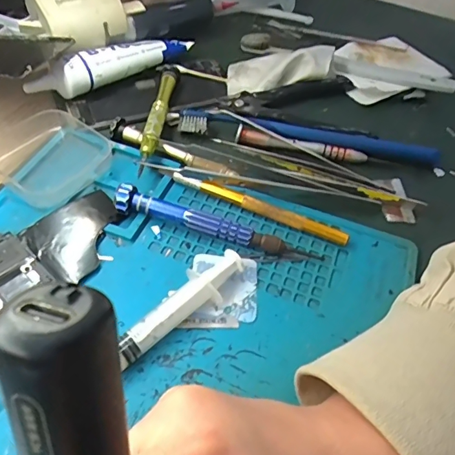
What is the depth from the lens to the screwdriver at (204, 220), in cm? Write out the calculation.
Edge pixels: (116, 190), (323, 259)
Physical span across the line of sight ≈ 12.8 cm
Span in the image = sqrt((323 - 116)^2 + (259 - 190)^2) = 218 px
Focal length ≈ 450 px
Distance = focal length * physical span / span in the image = 450 * 12.8 / 218 = 26.4 cm
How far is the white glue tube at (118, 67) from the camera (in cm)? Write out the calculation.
Edge pixels: (23, 89), (194, 42)
Physical span across the line of sight ≈ 13.6 cm
Span in the image = sqrt((194 - 23)^2 + (89 - 42)^2) = 177 px
Distance = focal length * physical span / span in the image = 450 * 13.6 / 177 = 34.6 cm
